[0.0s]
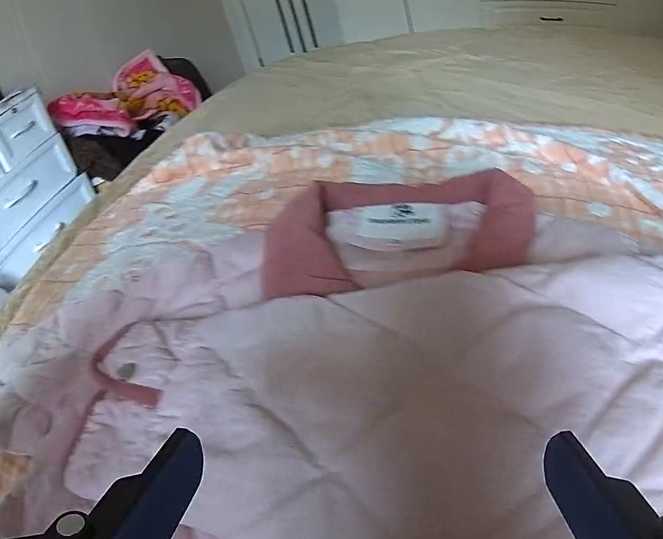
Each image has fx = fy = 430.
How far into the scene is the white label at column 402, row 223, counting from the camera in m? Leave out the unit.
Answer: 0.359
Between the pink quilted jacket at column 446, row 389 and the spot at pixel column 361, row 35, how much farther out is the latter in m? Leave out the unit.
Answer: 2.023
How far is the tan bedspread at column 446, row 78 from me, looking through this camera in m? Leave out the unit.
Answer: 0.784
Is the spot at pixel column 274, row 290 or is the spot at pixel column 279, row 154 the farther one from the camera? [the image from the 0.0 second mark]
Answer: spot at pixel column 279, row 154
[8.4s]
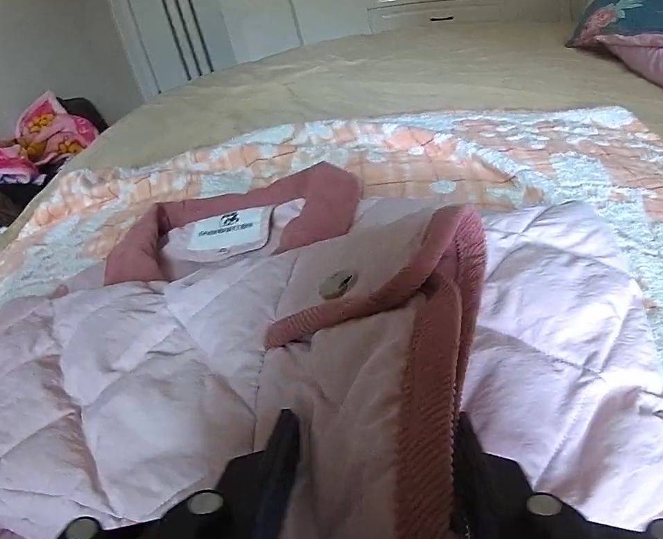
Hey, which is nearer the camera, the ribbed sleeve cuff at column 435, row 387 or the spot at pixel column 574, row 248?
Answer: ribbed sleeve cuff at column 435, row 387
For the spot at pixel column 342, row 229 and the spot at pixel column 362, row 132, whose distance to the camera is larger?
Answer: spot at pixel column 362, row 132
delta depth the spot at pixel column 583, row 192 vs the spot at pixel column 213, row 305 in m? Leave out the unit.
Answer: 0.128
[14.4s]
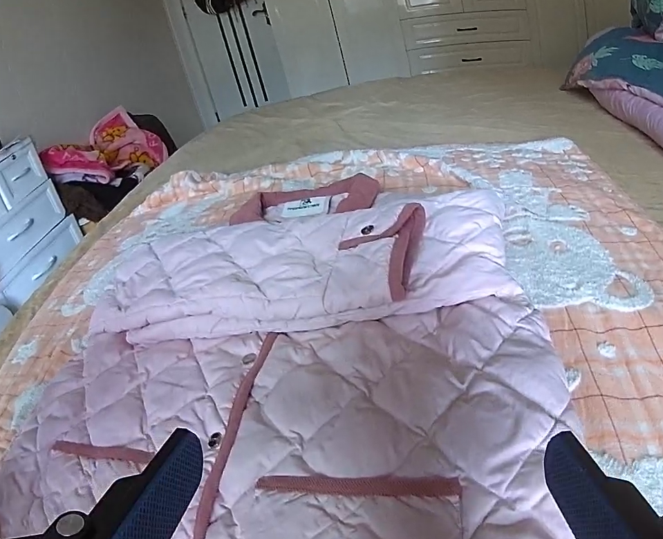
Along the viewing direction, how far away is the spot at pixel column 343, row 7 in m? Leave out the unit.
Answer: 2.284
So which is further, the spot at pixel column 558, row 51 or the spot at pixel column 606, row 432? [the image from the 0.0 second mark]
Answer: spot at pixel column 558, row 51
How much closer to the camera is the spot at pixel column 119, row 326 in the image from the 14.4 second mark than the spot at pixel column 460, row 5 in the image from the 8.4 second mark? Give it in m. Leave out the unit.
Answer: 1.494
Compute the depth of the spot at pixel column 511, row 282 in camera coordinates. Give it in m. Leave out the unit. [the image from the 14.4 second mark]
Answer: 0.377
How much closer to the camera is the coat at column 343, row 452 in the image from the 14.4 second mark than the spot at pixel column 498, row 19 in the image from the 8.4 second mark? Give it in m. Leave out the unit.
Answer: 1.696
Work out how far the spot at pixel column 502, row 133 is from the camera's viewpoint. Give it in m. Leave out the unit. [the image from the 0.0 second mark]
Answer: 0.479
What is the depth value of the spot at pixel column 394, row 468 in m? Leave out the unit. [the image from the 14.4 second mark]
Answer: 0.254
